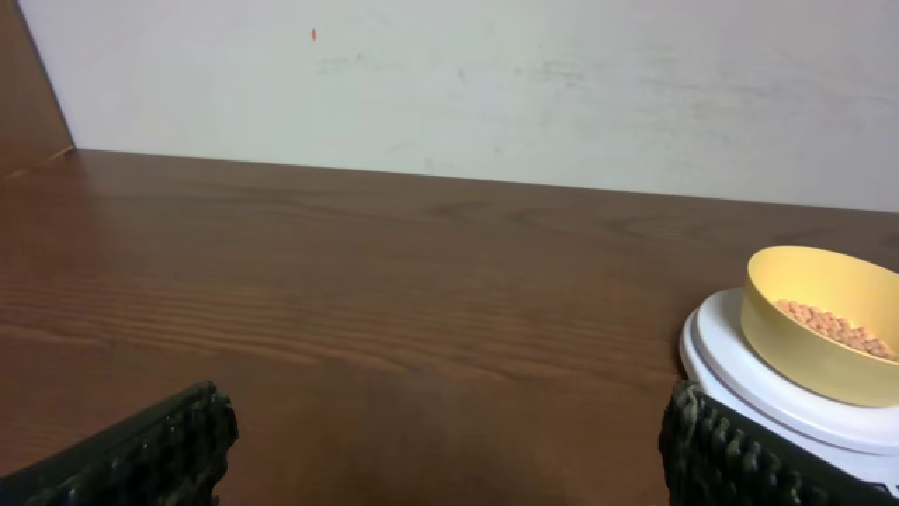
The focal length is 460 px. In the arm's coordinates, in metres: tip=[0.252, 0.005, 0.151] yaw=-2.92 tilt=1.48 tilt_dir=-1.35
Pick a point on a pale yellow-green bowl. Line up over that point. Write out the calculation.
Pale yellow-green bowl: pixel (812, 276)
Spot straight below the gripper: below the image
Error right in the image ≈ 0.265 m
Error up in the image ≈ 0.208 m
Image right, in the arm's axes = (cos(yaw), sin(yaw)) = (cos(-2.92), sin(-2.92)) = (-0.976, -0.220)
Image up, in the arm's axes = (-sin(yaw), cos(yaw)) = (0.220, -0.976)
Move = error right × image right + error up × image up = 0.265 × (-0.976, -0.220) + 0.208 × (0.220, -0.976) = (-0.213, -0.261) m
Target = tip + move = (0.252, 0.005) + (-0.213, -0.261) = (0.039, -0.256) m
Length of the move = √((-0.213)² + (-0.261)²) = 0.337 m
Lined up to begin with (within 0.02 m)? 0.337 ≥ 0.02, so no
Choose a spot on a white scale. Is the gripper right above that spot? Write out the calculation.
White scale: pixel (847, 433)
Spot straight below the gripper: below the image
Error right in the image ≈ 0.228 m
Error up in the image ≈ 0.100 m
Image right, in the arm's axes = (cos(yaw), sin(yaw)) = (cos(-2.92), sin(-2.92)) = (-0.976, -0.220)
Image up, in the arm's axes = (-sin(yaw), cos(yaw)) = (0.220, -0.976)
Move = error right × image right + error up × image up = 0.228 × (-0.976, -0.220) + 0.100 × (0.220, -0.976) = (-0.201, -0.148) m
Target = tip + move = (0.252, 0.005) + (-0.201, -0.148) = (0.051, -0.143) m
Length of the move = √((-0.201)² + (-0.148)²) = 0.250 m
Lined up (within 0.02 m)? 0.250 ≥ 0.02, so no
